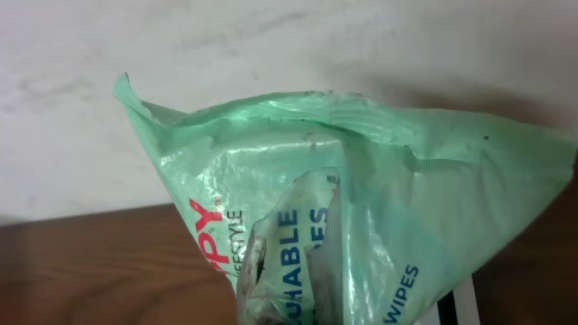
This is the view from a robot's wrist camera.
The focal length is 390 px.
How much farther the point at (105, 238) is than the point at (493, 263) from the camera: 17.5 cm.
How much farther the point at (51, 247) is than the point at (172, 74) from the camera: 20.1 cm.
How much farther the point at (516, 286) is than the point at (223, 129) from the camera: 10.4 cm.
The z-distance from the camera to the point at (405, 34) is 17.4 cm.
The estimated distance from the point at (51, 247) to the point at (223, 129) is 41.3 cm.
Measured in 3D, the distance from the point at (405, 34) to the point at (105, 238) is 33.9 cm.
